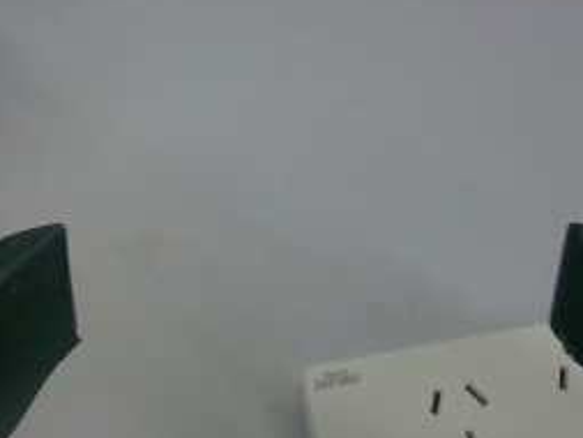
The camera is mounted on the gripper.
Prompt: distance between the power strip at (468, 418) and the spot at (349, 116), in metres?
Response: around 0.168 meters

Prompt: Find the distance between the spot at (420, 102) and the camera. [metres]
Response: around 0.286 meters

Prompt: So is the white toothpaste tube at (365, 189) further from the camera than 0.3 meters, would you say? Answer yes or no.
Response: not visible

